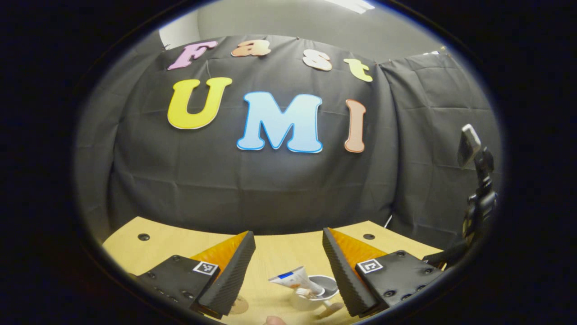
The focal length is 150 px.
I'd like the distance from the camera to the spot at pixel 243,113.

624 mm

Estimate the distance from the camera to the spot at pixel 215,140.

597 mm

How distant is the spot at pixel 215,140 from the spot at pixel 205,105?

222 mm

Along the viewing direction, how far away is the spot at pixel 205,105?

572 mm

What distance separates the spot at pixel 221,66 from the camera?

567 mm

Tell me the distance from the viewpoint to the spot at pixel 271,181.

671 mm

